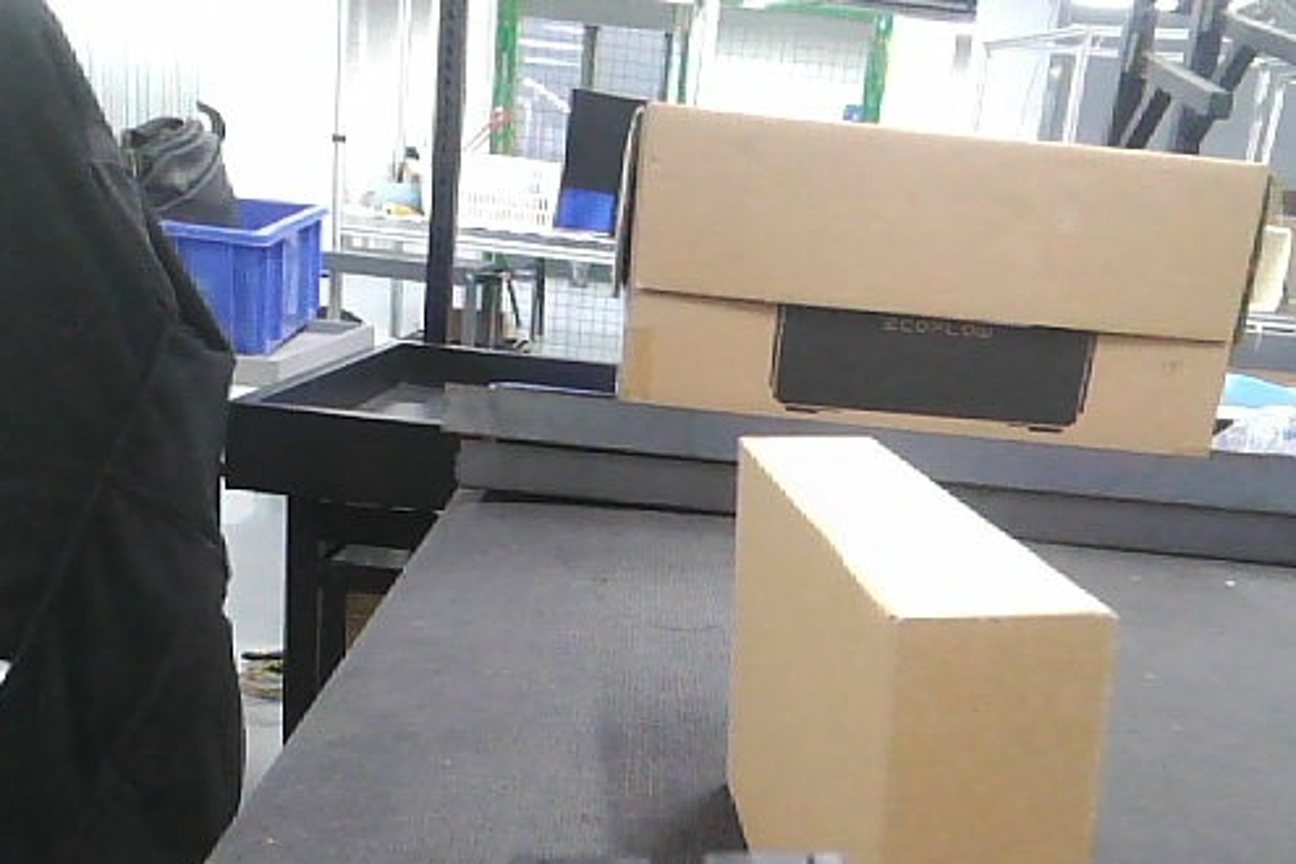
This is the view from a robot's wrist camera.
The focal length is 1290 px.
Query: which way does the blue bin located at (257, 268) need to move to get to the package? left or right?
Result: right
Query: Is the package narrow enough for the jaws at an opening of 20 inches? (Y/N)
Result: Y
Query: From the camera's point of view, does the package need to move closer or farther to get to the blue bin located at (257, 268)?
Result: farther
